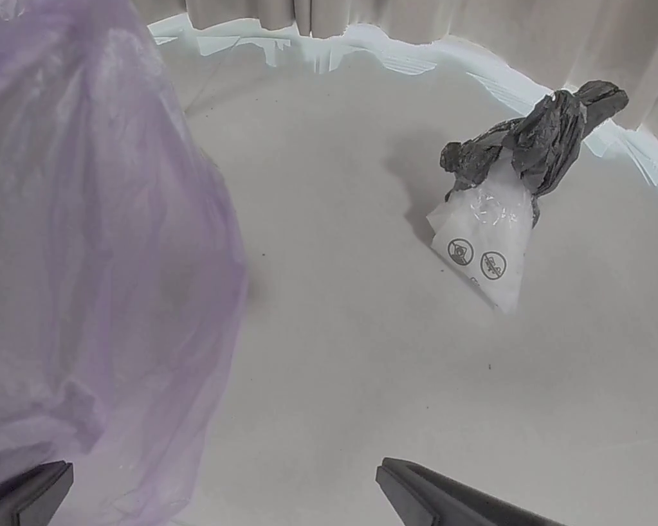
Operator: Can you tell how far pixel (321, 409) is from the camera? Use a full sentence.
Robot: Measured from the camera, pixel (321, 409) is 24.4 cm away.
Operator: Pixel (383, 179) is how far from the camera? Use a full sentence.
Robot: Pixel (383, 179) lies at roughly 38.6 cm from the camera.
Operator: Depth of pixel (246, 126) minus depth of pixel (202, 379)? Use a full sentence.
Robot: Along the optical axis, pixel (246, 126) lies beyond pixel (202, 379) by 17.7 cm.
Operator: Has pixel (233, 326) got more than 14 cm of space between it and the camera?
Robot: yes
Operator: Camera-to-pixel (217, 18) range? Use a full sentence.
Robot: Measured from the camera, pixel (217, 18) is 53.9 cm away.
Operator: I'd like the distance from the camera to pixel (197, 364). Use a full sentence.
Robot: In this image, the depth of pixel (197, 364) is roughly 23.9 cm.
